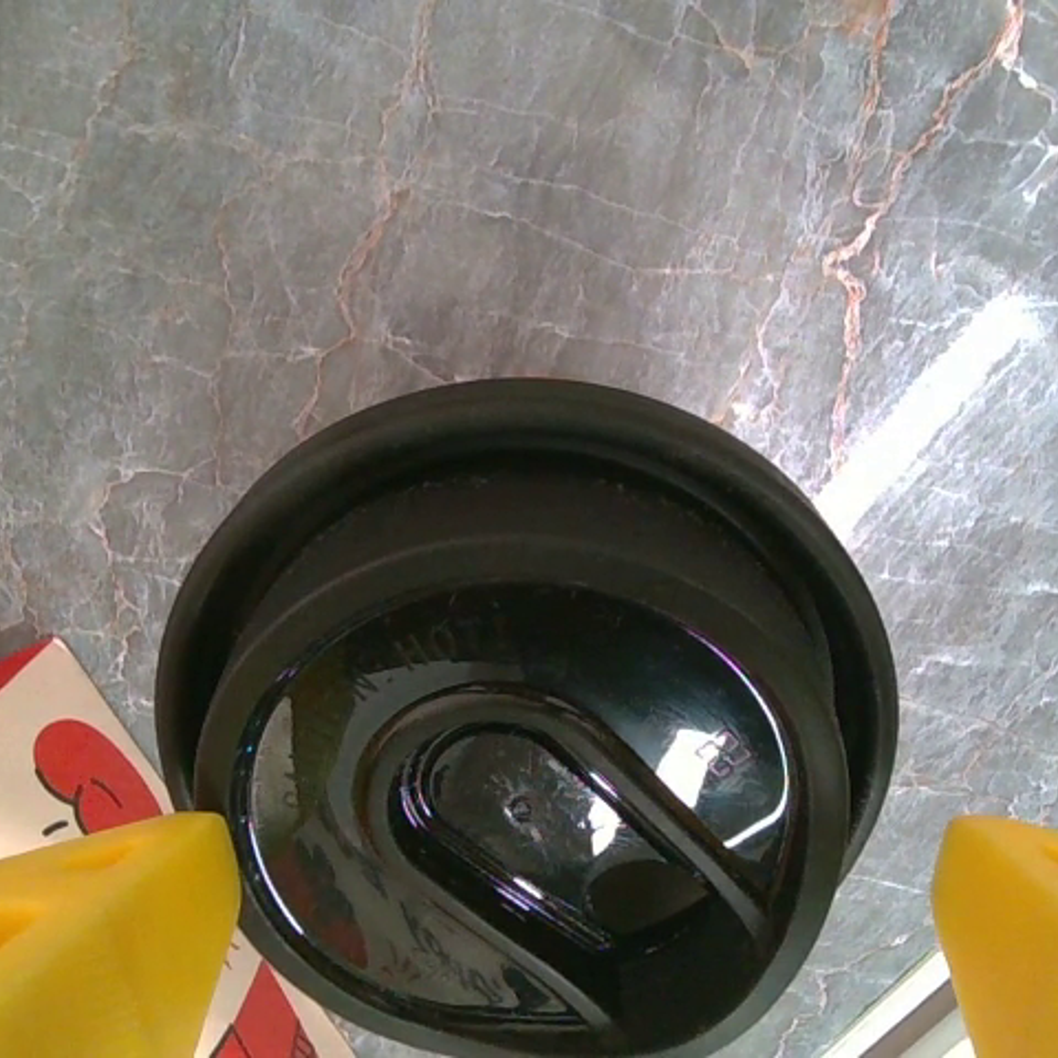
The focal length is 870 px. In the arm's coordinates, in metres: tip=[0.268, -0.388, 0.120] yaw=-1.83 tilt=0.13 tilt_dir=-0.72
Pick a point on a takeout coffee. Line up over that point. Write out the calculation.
Takeout coffee: pixel (527, 750)
Going straight down, the gripper lands at: (579, 820)
Offset right in the picture ≈ -0.006 m
Offset up in the picture ≈ 0.010 m
Picture right, in the arm's axes = (cos(yaw), sin(yaw)) = (cos(-1.83), sin(-1.83)) = (-0.256, -0.967)
Picture up, in the arm's axes = (-sin(yaw), cos(yaw)) = (0.967, -0.256)
Move = offset right · picture right + offset up · picture up = -0.006 · (-0.256, -0.967) + 0.010 · (0.967, -0.256) = (0.011, 0.003) m
Goal = tip + move = (0.268, -0.388) + (0.011, 0.003) = (0.279, -0.385) m
Length of the move = √(0.011² + 0.003²) = 0.011 m
Already lined up (within 0.02 m)? 0.011 < 0.02, so yes
